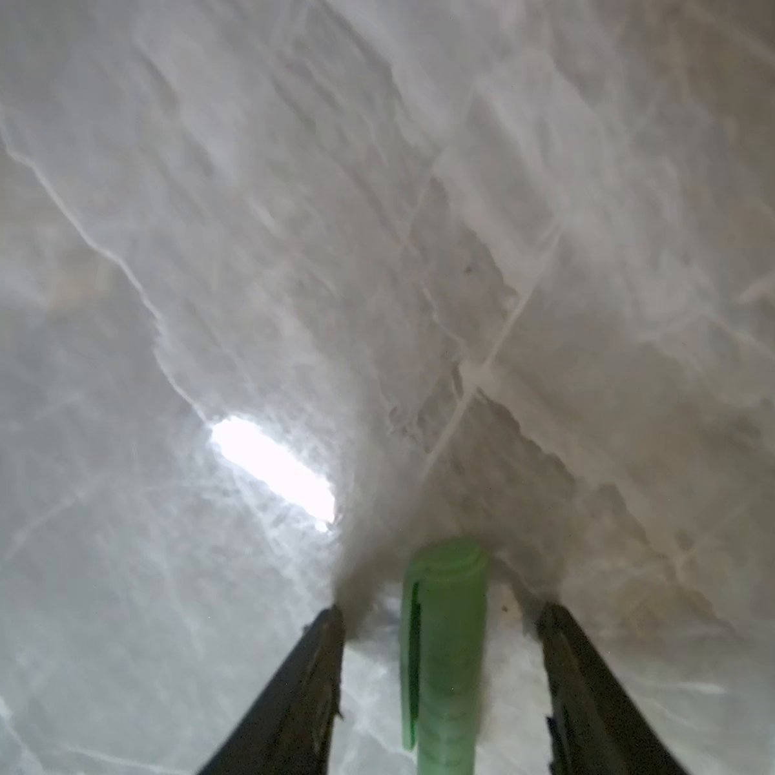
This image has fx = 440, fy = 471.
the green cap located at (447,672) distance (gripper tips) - 0.7 centimetres
